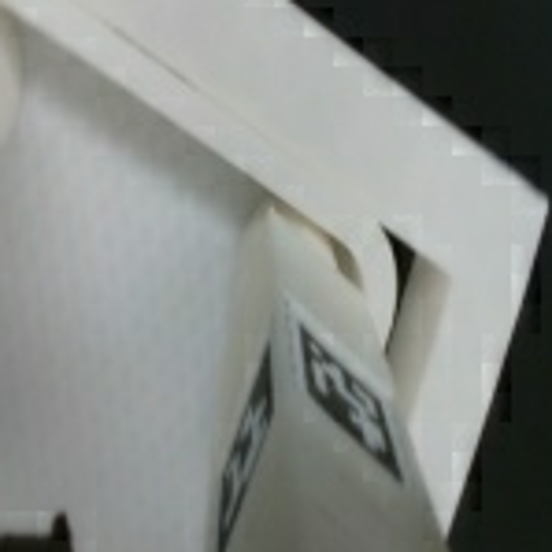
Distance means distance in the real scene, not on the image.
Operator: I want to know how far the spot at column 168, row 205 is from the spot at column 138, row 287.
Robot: 0.7 inches
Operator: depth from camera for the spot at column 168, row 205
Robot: 7.2 inches
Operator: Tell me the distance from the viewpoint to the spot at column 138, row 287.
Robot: 7.4 inches
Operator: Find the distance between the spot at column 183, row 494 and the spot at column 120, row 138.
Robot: 2.8 inches
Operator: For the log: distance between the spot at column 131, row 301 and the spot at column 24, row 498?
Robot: 2.1 inches
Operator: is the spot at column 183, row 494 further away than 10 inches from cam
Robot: no
